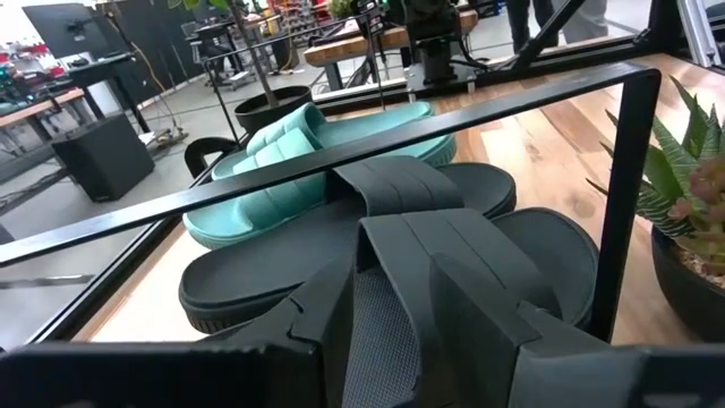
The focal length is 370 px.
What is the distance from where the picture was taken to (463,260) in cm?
15.9

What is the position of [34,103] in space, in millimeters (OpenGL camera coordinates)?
(-2660, 832, -2922)

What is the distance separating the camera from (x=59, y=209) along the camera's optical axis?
316.0 cm

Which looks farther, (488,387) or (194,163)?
(194,163)

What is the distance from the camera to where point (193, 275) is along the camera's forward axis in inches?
9.64

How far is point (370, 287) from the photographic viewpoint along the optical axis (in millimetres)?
191

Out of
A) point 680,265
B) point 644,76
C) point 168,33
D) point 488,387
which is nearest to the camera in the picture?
point 488,387

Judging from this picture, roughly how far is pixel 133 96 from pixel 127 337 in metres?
4.340

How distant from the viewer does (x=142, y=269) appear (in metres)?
0.419

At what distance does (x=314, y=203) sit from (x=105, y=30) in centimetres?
454.7

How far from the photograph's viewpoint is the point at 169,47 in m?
4.298

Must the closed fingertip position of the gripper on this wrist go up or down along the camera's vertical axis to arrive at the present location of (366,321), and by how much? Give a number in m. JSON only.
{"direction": "down", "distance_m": 0.036}

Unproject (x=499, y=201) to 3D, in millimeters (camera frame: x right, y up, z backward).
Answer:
(90, 4, -246)

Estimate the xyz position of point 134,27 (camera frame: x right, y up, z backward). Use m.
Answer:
(-2.432, 1.889, -3.824)

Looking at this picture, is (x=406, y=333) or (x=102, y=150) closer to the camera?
(x=406, y=333)

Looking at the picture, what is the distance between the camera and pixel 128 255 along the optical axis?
419 millimetres

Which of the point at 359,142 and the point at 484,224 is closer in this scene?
the point at 359,142

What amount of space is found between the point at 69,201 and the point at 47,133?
1.990ft

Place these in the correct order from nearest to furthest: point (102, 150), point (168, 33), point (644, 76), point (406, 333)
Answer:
1. point (644, 76)
2. point (406, 333)
3. point (102, 150)
4. point (168, 33)

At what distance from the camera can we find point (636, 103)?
0.098 meters

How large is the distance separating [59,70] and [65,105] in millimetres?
563

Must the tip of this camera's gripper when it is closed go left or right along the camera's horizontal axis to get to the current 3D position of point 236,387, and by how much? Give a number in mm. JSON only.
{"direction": "left", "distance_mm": 23}

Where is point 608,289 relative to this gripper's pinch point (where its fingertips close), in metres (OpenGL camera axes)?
(0.083, -0.013, -0.030)

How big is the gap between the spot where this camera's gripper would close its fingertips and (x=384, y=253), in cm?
6.0

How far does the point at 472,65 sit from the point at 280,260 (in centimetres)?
59.6

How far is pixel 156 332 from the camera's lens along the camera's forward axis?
32.6 centimetres

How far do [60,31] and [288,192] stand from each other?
433.3cm
